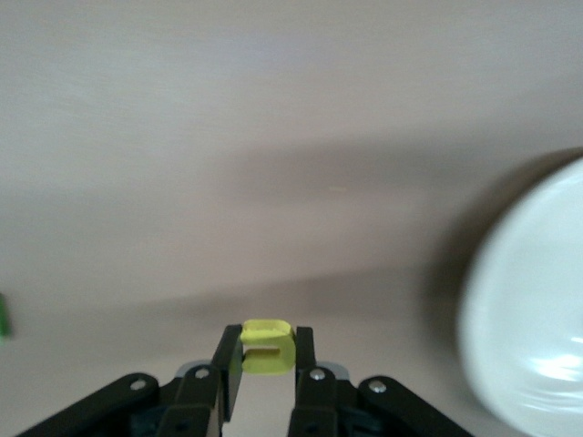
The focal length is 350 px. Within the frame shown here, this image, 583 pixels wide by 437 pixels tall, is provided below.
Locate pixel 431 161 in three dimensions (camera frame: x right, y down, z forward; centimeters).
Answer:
(7.9, -3.4, 20.2)

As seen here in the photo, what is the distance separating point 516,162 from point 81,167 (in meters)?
0.25

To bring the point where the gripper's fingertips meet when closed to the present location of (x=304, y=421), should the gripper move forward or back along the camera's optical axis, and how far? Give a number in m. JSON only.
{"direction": "back", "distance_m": 0.076}

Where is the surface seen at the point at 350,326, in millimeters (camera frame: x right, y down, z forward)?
(36, 69, 228)

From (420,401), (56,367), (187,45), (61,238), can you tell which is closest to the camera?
(420,401)

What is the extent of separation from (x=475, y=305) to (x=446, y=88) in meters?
0.13

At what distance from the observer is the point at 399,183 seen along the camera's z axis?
0.671 ft

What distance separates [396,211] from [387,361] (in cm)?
10.4

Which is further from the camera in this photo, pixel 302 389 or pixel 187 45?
pixel 187 45

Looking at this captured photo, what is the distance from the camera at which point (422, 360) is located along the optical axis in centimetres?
23.5

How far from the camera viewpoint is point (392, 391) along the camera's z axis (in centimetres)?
10.6

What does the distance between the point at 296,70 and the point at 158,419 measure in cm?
16.7

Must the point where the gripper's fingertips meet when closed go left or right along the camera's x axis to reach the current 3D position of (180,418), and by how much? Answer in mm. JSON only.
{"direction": "left", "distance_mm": 18}

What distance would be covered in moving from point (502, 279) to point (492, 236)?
3.6cm

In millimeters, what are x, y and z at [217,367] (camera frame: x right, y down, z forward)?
(-27, 52, 123)

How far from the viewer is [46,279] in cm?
21.3

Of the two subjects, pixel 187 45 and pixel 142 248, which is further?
pixel 142 248

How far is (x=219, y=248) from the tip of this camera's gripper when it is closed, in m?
0.07

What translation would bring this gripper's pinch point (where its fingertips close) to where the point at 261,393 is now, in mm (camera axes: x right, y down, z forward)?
(-11, 59, 76)

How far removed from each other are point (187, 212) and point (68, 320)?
10.6cm

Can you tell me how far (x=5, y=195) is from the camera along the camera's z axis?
199mm

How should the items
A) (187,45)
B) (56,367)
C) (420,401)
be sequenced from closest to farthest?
(420,401) → (187,45) → (56,367)

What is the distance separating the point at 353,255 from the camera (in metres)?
0.21

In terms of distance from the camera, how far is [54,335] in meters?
0.22

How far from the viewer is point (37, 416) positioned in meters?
0.24

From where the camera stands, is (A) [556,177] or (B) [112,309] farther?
(B) [112,309]

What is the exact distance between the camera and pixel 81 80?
18.5 cm
